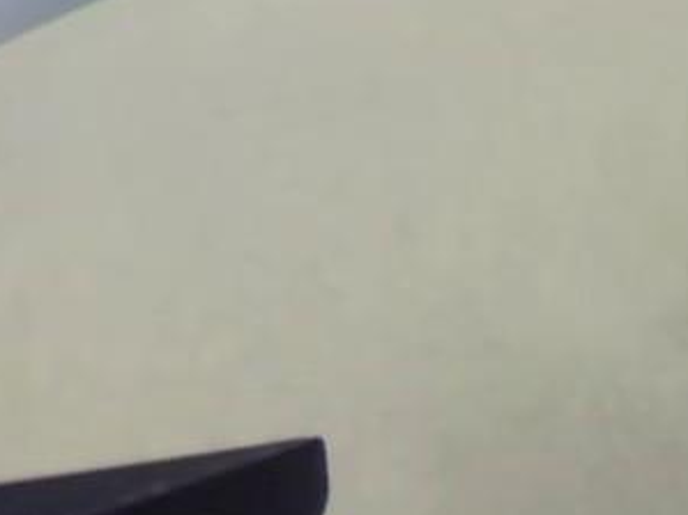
How far away from the viewer does the surface at (58,81) sit, in centimeters? Number only. -> 43.5
How far away from the viewer does the surface at (392,401) sit, in centimeters? Number only. -> 28.8
How far away from the viewer does the surface at (507,389) sit, in centimeters? Number only. -> 27.9
How far away from the viewer does the surface at (555,79) sit, in centimeters? Number only. -> 34.6
